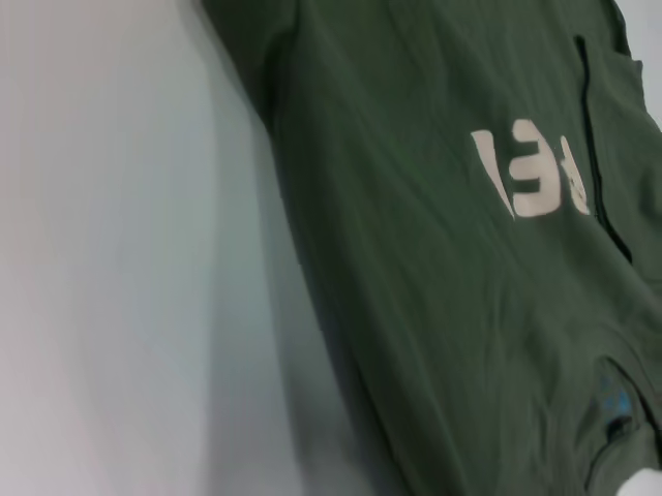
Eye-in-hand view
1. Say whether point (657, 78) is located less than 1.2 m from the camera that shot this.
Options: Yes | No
Yes
